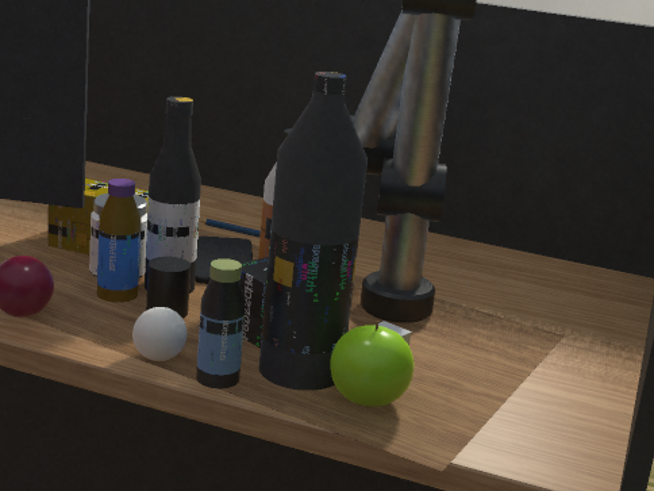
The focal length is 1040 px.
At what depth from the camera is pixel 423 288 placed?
4.060ft

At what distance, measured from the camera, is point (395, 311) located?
1.215 meters

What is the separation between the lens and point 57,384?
196.5 cm

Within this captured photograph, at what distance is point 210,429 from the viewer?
187.3 cm

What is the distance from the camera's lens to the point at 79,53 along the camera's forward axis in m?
1.149

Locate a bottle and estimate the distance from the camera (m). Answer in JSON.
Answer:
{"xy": [174, 192], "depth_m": 1.184}

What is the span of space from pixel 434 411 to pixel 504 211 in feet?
1.986

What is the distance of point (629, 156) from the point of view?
1481mm

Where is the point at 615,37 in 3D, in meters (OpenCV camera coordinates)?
(0.404, -0.291, 1.440)

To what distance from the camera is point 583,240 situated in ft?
5.049

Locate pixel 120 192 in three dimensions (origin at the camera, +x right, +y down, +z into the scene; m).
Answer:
(-0.231, -0.059, 1.162)

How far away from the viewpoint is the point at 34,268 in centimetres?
111.2

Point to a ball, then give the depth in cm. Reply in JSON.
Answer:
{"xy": [160, 334], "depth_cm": 103.9}
